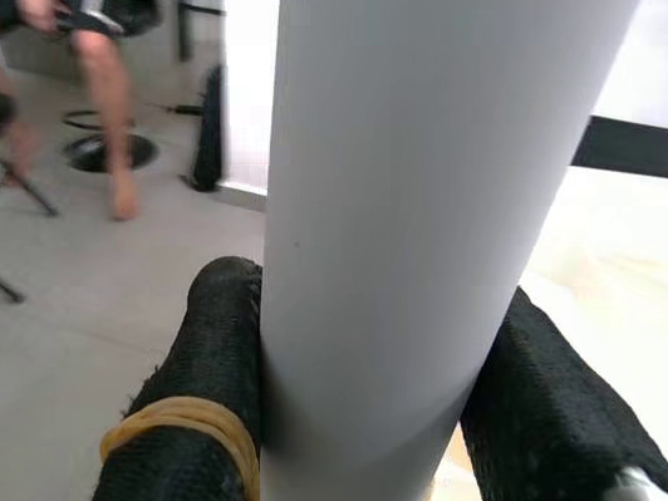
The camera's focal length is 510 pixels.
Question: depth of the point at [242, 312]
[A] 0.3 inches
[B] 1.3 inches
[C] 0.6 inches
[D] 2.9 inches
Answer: [D]

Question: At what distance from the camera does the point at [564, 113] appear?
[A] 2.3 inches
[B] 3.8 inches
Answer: [A]

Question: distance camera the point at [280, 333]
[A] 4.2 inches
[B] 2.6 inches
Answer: [B]

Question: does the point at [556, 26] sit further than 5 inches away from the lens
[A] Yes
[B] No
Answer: [B]

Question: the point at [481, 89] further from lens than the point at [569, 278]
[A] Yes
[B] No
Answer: [B]

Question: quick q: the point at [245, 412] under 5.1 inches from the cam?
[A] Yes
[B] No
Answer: [A]

